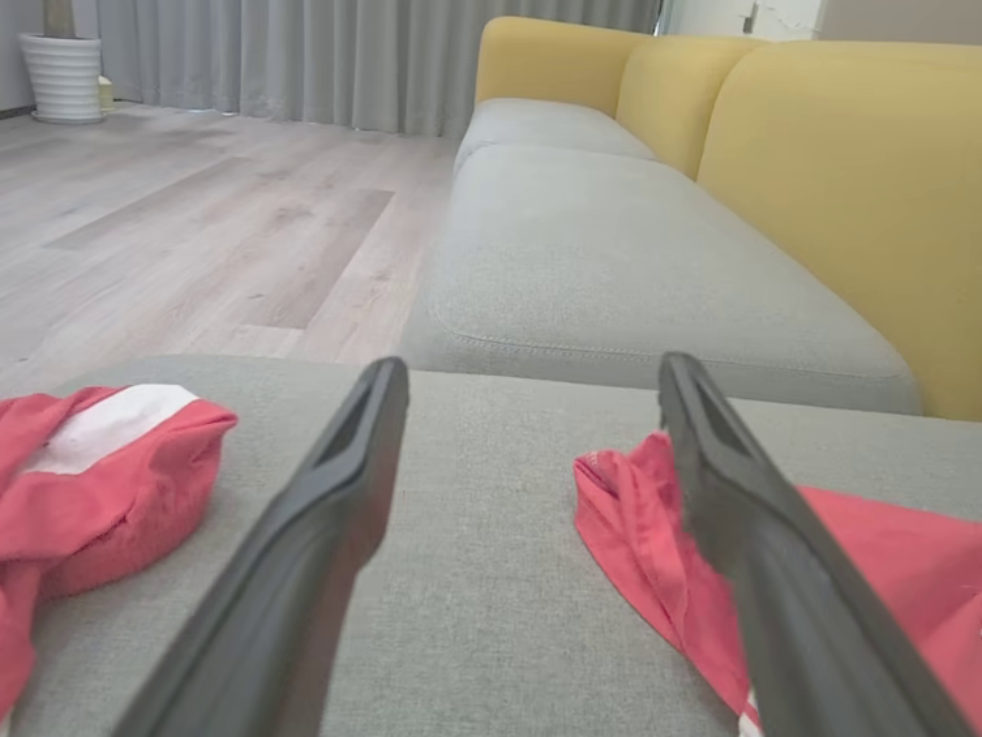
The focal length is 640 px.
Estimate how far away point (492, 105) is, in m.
2.431
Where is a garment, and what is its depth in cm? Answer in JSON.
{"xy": [26, 498], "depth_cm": 24.9}
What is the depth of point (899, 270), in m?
0.803
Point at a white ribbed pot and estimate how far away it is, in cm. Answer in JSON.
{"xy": [61, 59], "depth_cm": 274.6}
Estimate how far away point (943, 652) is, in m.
0.244
